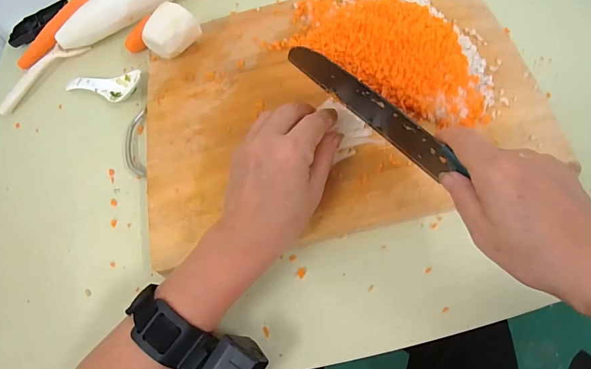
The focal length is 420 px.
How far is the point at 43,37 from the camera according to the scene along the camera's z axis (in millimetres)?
482

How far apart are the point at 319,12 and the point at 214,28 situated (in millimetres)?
117

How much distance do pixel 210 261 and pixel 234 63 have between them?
216 millimetres

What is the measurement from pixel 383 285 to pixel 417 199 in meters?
0.072

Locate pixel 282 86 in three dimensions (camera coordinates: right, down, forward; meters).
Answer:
(-0.012, -0.091, 0.379)

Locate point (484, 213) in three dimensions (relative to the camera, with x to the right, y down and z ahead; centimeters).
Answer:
(9.9, 1.3, 20.1)

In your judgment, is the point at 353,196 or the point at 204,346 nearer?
the point at 204,346

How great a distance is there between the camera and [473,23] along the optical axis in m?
0.390

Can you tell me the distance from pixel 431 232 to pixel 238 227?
15.2 cm

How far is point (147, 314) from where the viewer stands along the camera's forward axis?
0.840 feet

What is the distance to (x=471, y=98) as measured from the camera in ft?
1.109

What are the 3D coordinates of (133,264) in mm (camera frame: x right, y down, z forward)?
(-143, 67, 341)

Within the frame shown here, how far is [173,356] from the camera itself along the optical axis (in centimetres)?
25.5

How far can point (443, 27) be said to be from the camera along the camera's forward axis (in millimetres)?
347

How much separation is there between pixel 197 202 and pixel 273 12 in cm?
23.1

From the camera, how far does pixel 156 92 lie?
40.3cm

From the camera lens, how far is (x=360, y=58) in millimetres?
361

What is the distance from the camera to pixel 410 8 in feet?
1.185

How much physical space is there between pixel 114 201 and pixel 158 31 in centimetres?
17.3
